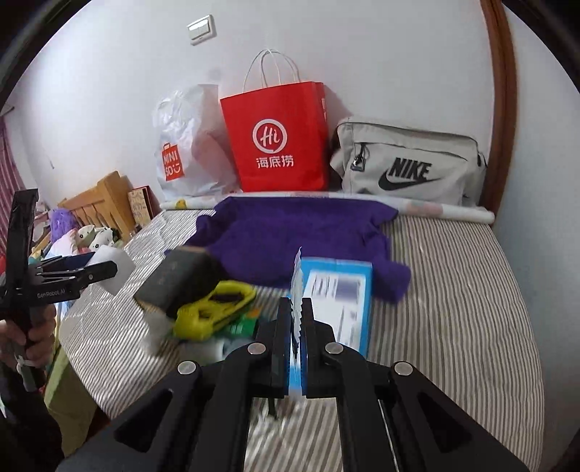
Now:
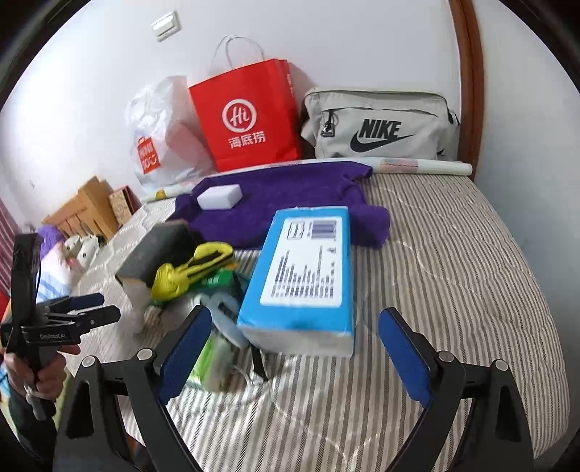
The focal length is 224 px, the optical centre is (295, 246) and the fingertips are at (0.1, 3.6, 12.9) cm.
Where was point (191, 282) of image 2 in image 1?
[215, 330]
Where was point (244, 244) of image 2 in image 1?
[264, 281]
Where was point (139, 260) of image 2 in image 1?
[159, 285]
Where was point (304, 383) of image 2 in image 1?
[311, 426]
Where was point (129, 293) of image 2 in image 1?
[148, 320]
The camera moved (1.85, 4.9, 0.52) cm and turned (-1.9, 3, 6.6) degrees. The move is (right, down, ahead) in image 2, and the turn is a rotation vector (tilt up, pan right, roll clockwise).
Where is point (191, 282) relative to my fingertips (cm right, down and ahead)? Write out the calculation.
In image 1: (215, 330)
Lens distortion: too large to triangulate
Depth ≈ 19.0 cm
Right of the camera ≈ -9.6 cm
Down from the camera ≈ 3.3 cm
From the fingertips = (right, down, depth) − fingertips = (-9.6, 3.3, 19.0) − (0.1, 3.6, 12.9) = (-9.7, -0.3, 6.1) cm
Would closing now pinch that exact spot? no
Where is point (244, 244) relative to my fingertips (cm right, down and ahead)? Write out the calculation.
In image 1: (264, 281)
Lens distortion: small
Corrected for the turn = (264, 281) rotated by (1.9, -3, -6.6) degrees = (256, 278)
Shift in y = 278 − 244 = 34 px
Pixels from centre = 278 − 246 = 32 px
Depth = (focal length × move down − pixels from centre × move ahead) ÷ shift = (224 × 4.9 − 32 × 0.52) ÷ 34 = (1097.6 − 16.64) ÷ 34 = 1080.96 ÷ 34 = 31.8 cm
Right of the camera ≈ -7.4 cm
Down from the camera ≈ -0.3 cm
From the fingertips = (right, down, depth) − fingertips = (-7.4, -0.3, 31.8) − (0.1, 3.6, 12.9) = (-7.5, -3.9, 18.9) cm
Would closing now pinch that exact spot? no
